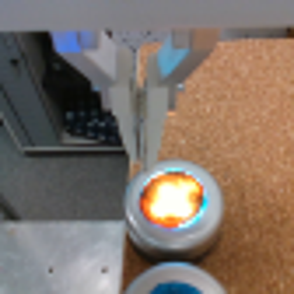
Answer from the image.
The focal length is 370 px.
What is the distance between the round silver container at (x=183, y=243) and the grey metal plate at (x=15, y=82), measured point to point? 144 centimeters
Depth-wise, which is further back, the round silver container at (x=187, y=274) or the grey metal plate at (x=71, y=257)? the grey metal plate
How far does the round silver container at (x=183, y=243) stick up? 4 centimeters
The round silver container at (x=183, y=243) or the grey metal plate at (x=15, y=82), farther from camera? the grey metal plate
